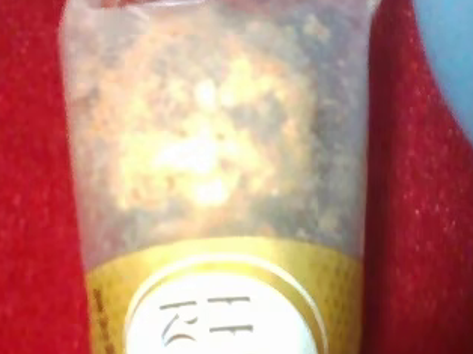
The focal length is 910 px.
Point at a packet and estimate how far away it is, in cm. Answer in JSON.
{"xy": [216, 70], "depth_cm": 11.4}
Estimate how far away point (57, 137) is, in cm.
14.7
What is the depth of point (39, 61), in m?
0.150
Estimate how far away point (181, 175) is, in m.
0.112
